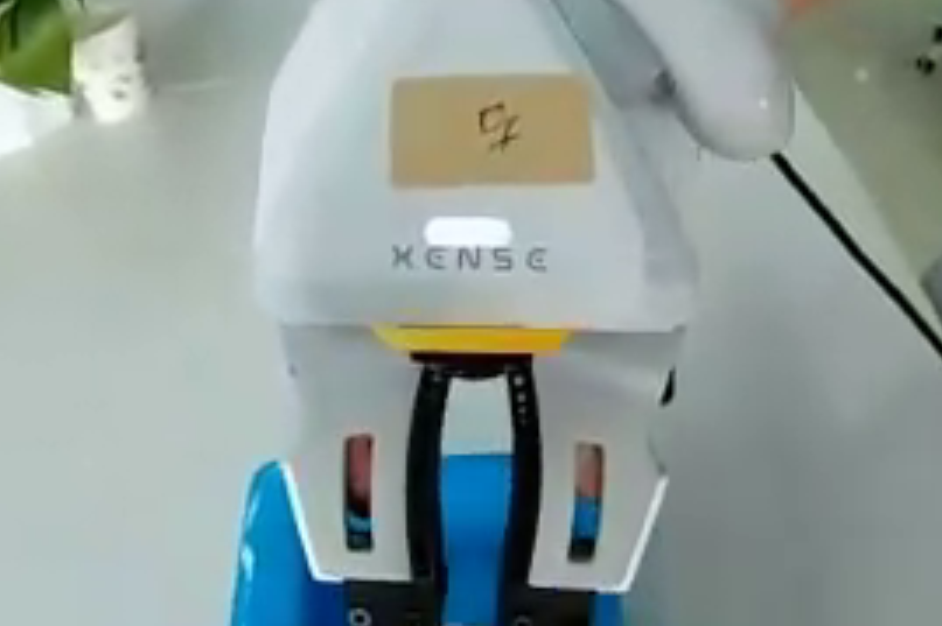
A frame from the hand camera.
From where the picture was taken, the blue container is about 0.25 m away.
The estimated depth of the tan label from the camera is 0.09 m.
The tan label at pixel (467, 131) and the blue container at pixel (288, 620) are 0.22 m apart.
